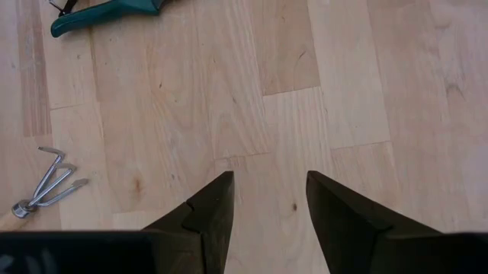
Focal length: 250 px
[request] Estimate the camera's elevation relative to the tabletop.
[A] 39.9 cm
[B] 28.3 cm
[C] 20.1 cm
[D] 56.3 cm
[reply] C
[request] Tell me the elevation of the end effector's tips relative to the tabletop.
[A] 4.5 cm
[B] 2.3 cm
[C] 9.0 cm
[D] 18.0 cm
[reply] C
